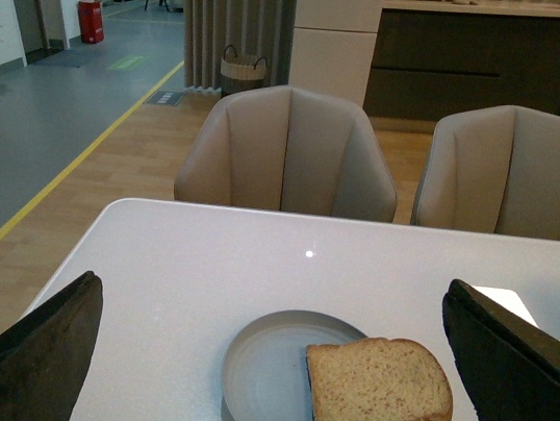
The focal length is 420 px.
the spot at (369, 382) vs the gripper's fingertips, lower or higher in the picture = lower
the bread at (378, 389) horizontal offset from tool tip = 141 mm to the right
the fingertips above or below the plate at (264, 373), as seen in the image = above
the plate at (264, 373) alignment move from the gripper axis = 29 mm to the right / 345 mm down
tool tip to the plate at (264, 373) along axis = 240 mm
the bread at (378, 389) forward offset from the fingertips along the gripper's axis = 193 mm
